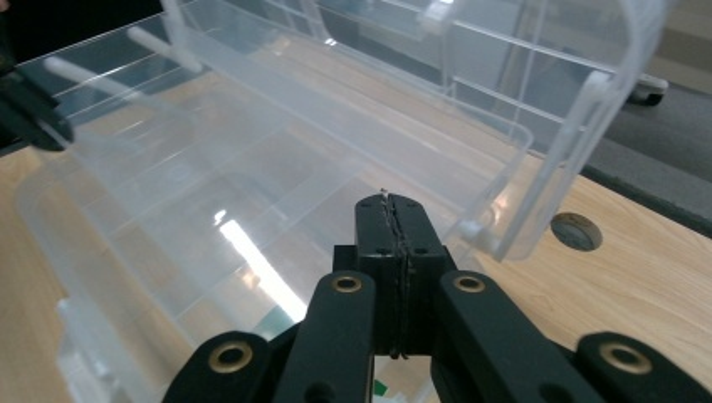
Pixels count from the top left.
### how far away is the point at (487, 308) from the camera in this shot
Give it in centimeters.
6.7 cm

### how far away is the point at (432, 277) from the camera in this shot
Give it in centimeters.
8.4 cm

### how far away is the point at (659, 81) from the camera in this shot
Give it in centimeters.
146.2 cm

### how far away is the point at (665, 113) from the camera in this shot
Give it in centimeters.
148.0 cm

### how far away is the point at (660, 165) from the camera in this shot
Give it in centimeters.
128.2 cm

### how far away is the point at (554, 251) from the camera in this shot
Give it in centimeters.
35.6 cm

